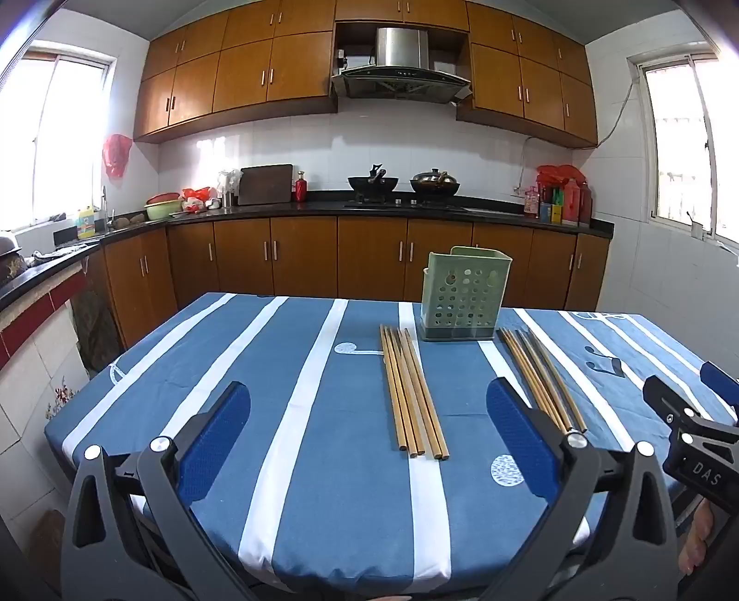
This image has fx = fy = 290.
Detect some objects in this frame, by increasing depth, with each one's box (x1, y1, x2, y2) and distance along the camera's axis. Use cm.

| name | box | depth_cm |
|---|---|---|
| wooden chopstick | [382, 326, 418, 457] | 24.1 |
| wooden chopstick | [380, 325, 408, 451] | 24.7 |
| wooden chopstick | [399, 334, 442, 460] | 25.9 |
| wooden chopstick | [520, 332, 574, 432] | 30.0 |
| wooden chopstick | [388, 329, 425, 455] | 33.4 |
| wooden chopstick | [499, 329, 564, 430] | 37.3 |
| green plastic utensil holder | [420, 246, 512, 341] | 42.2 |
| range hood | [332, 28, 471, 104] | 127.3 |
| red bottle | [562, 179, 581, 227] | 159.9 |
| black wok | [348, 177, 399, 196] | 160.8 |
| red plastic bag | [536, 165, 587, 187] | 175.2 |
| red plastic bag | [182, 187, 211, 202] | 184.1 |
| red bottle | [295, 171, 307, 202] | 187.1 |
| dark cutting board | [238, 165, 293, 205] | 188.0 |

